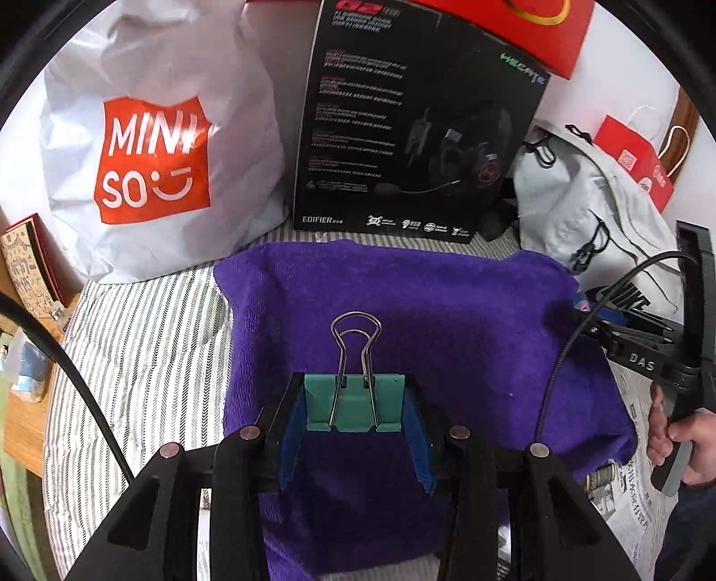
Operator: Pixel 414,312: less than 0.09 m from camera?
Robot: no
Operator: Is it pixel 577,362 or pixel 453,131 that's closer to the camera?
Robot: Pixel 453,131, by the look of it.
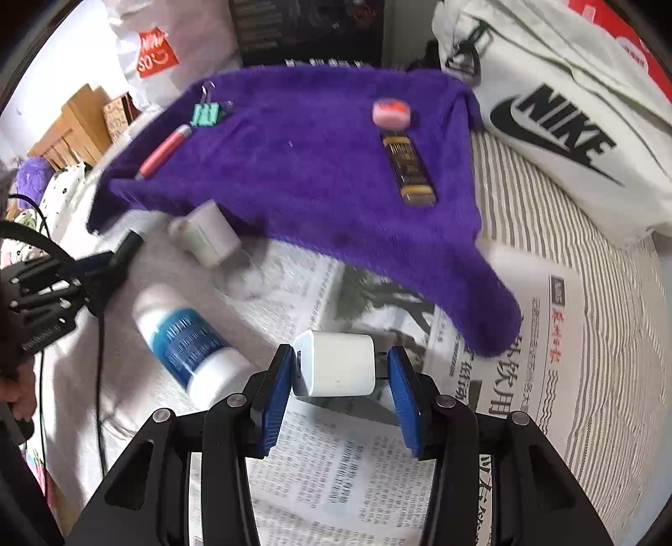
Operator: Pixel 256,169: less than 0.3 m from camera?
Robot: yes
Operator: Is it pixel 282,274 or pixel 372,234 that's closer to the camera?
Robot: Pixel 372,234, by the look of it.
